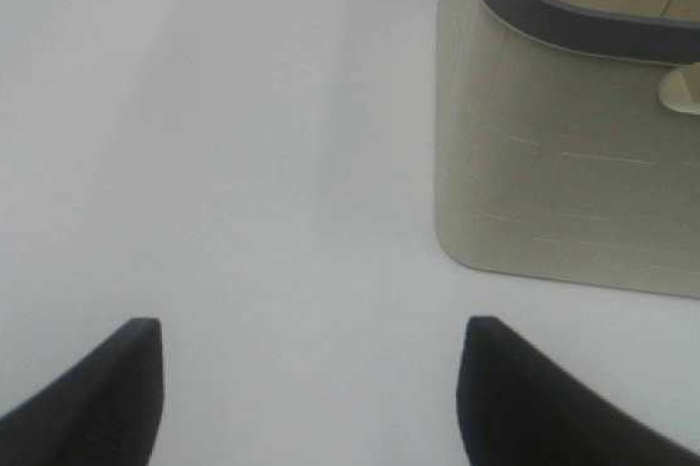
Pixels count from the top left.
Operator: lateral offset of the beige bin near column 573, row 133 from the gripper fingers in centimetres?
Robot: Right 13.7 centimetres
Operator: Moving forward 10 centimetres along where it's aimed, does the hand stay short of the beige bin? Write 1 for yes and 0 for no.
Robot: 1
